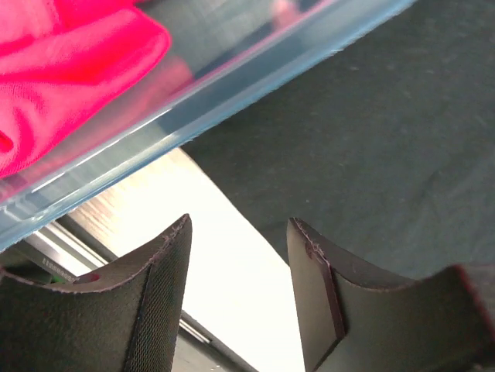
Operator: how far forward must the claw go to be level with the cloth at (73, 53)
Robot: 3.3 cm in the pointing direction.
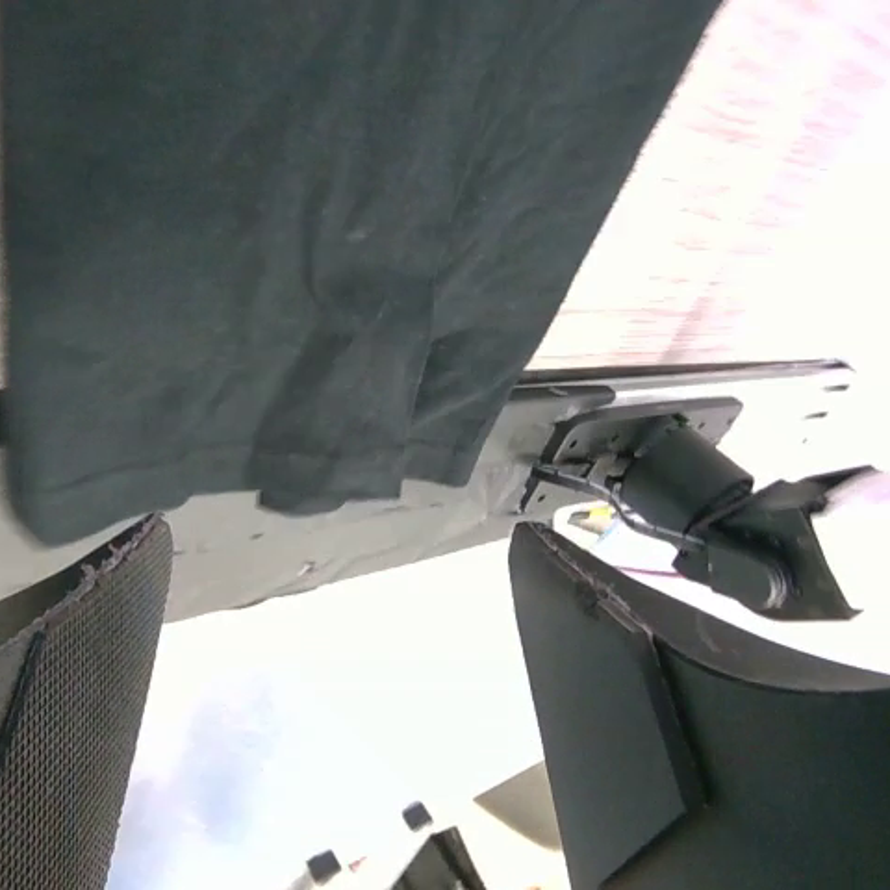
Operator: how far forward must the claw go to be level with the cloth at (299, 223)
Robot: 11.4 cm in the pointing direction.
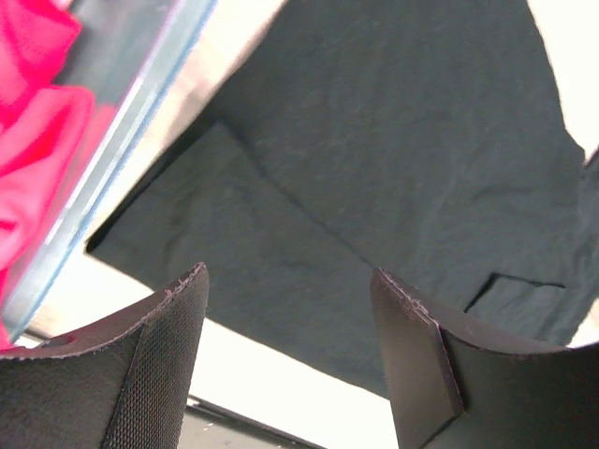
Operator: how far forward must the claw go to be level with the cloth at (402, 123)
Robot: 18.1 cm in the pointing direction.
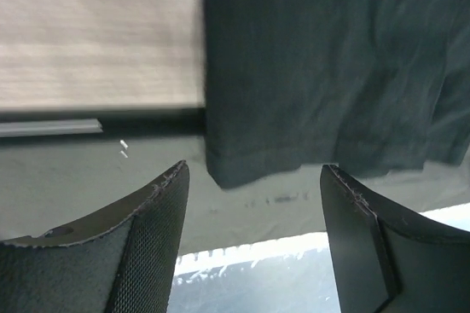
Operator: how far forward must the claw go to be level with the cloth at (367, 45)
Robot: 7.6 cm in the pointing direction.
